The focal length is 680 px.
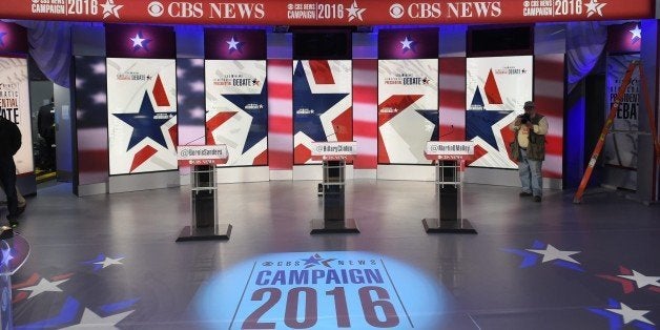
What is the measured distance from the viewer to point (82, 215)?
351 inches

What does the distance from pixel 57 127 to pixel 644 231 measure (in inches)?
395

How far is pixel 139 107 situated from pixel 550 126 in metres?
6.62

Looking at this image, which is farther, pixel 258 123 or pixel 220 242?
pixel 258 123

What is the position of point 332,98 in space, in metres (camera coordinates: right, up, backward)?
(0.05, 1.20, -12.18)

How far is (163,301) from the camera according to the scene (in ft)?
17.1

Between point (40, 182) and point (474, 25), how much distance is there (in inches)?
325

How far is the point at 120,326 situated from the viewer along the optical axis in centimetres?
469

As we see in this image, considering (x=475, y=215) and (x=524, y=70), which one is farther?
(x=524, y=70)

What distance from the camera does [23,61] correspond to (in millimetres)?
10359

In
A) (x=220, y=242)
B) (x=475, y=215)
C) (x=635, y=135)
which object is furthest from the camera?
(x=635, y=135)

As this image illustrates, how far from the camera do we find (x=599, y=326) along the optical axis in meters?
4.59

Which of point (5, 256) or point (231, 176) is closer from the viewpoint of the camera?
point (5, 256)

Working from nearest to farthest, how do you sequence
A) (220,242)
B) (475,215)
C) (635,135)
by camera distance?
(220,242)
(475,215)
(635,135)

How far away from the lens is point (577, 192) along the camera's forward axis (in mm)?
9586

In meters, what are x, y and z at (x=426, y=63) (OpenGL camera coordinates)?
(1.67, 1.76, -11.80)

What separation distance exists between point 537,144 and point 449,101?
2404 mm

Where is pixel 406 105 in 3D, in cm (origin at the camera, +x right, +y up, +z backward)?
(134, 104, -1195)

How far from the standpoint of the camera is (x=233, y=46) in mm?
11742

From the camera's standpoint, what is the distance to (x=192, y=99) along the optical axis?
1159 cm

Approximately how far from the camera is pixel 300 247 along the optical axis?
696 cm

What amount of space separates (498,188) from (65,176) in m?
7.79

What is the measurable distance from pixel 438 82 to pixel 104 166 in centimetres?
573
